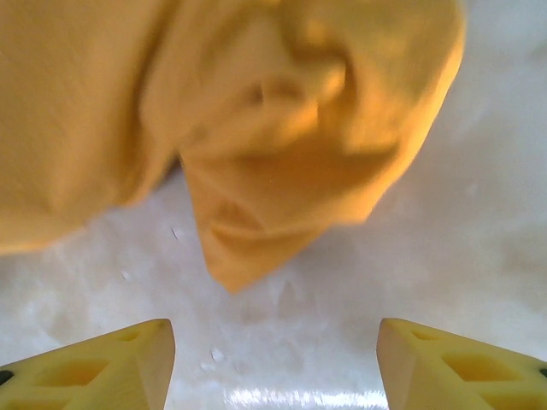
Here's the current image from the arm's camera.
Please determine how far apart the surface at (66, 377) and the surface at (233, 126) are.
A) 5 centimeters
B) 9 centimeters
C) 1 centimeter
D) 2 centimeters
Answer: B
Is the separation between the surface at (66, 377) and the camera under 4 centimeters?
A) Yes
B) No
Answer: B
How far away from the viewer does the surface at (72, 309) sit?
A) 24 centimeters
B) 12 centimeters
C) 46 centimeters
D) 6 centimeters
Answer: A
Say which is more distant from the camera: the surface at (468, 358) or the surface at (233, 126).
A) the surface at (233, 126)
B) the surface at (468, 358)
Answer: A
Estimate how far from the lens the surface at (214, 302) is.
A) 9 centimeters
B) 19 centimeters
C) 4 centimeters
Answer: B
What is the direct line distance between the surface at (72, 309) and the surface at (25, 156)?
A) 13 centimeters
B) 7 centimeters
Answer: A
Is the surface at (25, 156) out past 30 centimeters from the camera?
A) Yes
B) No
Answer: B
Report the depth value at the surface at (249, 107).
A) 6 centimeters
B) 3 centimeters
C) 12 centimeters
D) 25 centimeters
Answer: C
